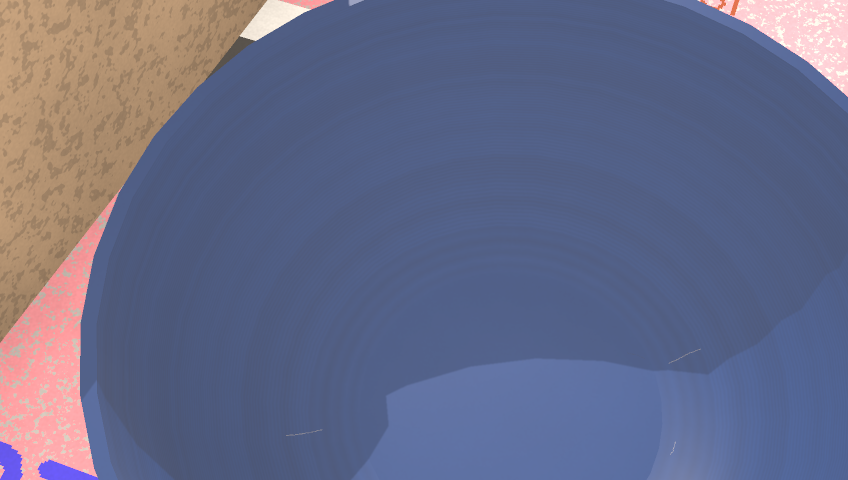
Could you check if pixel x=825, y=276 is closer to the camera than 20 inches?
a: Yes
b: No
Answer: a
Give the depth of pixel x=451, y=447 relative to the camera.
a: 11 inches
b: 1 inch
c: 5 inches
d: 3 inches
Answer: a
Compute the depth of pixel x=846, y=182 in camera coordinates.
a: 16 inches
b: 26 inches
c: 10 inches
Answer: c
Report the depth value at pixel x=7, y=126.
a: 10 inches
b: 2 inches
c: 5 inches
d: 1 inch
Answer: a
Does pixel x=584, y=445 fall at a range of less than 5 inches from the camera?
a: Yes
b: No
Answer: b
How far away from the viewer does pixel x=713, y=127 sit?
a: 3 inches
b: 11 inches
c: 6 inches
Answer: b
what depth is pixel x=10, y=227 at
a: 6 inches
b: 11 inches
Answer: b
